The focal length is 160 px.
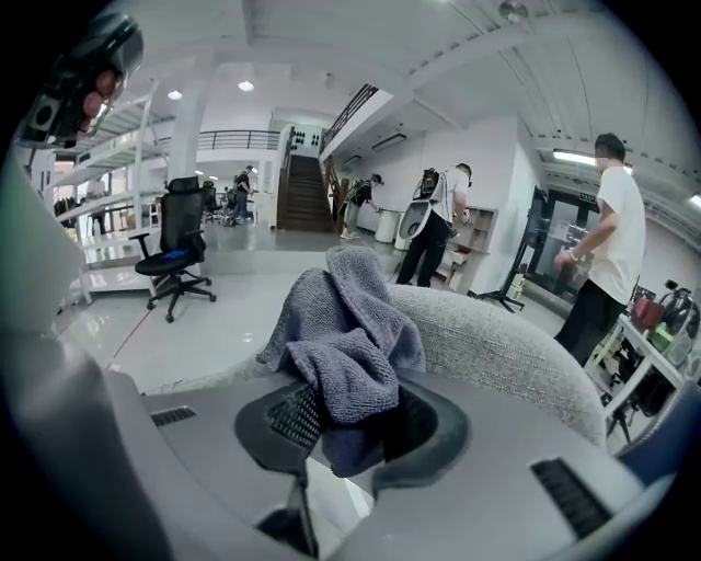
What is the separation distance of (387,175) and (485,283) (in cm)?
373.7

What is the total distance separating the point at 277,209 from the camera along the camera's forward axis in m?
3.242

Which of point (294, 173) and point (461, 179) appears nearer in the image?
point (461, 179)

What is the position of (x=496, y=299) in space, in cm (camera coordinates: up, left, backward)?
(-26.5, -239.5, -227.4)

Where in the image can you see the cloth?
(341,333)

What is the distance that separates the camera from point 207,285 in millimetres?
1514

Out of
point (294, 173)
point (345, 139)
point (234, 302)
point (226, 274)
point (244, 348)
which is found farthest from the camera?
point (294, 173)

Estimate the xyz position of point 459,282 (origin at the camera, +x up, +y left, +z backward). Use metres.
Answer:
(0.025, -1.524, -2.163)

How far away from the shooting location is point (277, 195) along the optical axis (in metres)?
3.110

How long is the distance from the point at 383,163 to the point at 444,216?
3.849m

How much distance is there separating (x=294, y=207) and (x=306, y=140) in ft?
19.783

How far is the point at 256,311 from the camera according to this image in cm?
134.9

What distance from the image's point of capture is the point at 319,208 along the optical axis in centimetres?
422.0

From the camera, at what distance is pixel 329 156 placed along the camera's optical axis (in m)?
4.676

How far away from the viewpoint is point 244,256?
6.136ft

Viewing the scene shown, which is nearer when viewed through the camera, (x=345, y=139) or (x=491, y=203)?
(x=491, y=203)

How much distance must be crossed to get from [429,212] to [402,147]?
11.075 ft

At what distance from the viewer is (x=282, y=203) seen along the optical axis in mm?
3249
